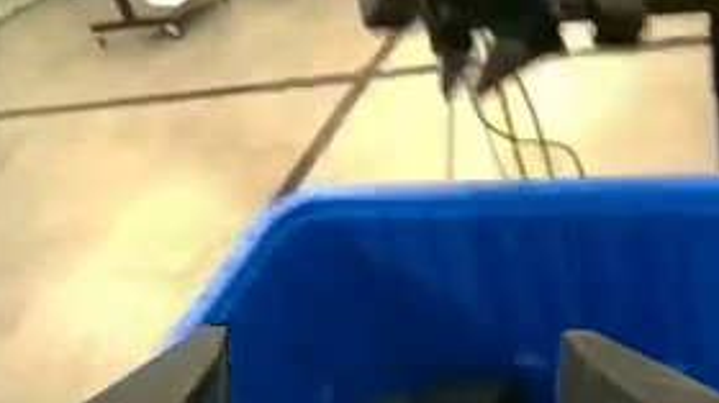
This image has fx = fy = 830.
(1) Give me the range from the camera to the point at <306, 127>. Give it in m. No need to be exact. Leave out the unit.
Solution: 3.04
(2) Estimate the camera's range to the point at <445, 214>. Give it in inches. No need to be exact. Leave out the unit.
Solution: 22
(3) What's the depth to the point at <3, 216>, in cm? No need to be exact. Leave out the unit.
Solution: 320
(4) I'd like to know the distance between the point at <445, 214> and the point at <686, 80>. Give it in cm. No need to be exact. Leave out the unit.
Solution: 216
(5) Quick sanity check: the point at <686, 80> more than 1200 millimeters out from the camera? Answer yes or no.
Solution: yes
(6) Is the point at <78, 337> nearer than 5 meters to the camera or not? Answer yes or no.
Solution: yes
